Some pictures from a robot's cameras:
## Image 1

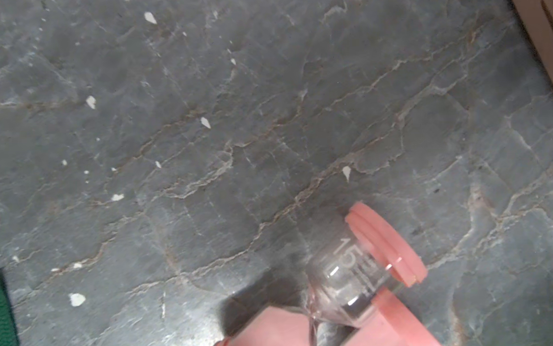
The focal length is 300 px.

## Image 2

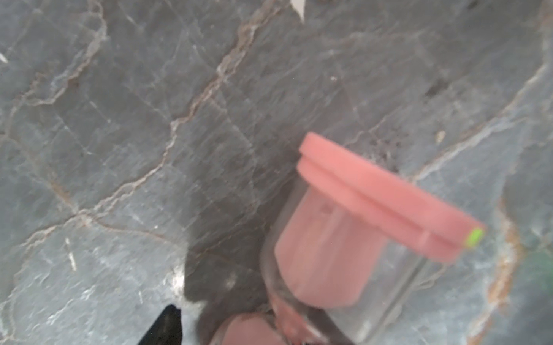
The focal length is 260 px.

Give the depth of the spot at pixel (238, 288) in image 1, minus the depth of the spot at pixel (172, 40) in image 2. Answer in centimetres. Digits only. 8.1
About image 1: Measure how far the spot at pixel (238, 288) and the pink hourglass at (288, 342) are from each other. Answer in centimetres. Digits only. 4.0
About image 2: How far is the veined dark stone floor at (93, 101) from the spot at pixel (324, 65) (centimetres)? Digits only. 7.8
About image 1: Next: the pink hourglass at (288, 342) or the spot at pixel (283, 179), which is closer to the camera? pink hourglass at (288, 342)
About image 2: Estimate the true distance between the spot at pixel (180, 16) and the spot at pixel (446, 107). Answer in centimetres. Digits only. 9.0
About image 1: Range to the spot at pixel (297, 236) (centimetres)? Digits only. 16.2
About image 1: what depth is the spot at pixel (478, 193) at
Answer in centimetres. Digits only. 16.4
